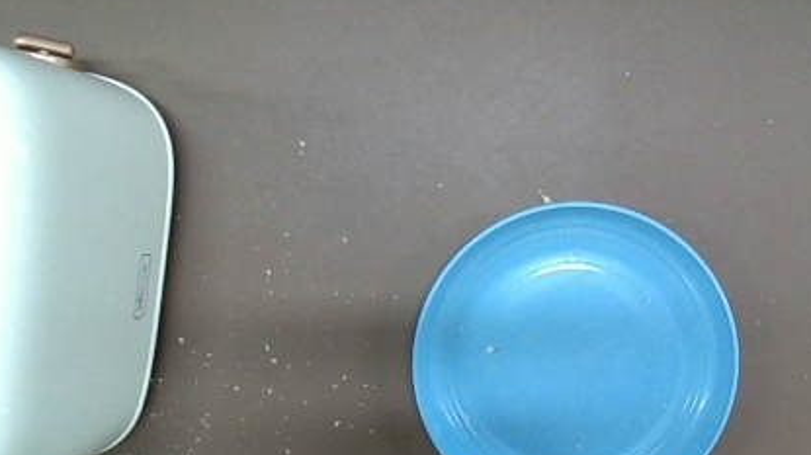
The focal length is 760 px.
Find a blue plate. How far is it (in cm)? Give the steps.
Position in the image: (577, 342)
Edge pixels: (413, 363), (737, 363)
Span in pixels = 737 - 413 = 324 px
Actual span ≈ 19.9 cm
Distance = focal length · actual span / span in pixels = 760 · 19.9 / 324 = 46.7 cm
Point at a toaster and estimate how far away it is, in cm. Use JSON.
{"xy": [16, 172], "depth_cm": 31.0}
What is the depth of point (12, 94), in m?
0.311
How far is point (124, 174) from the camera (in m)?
0.393
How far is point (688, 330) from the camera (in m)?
0.470
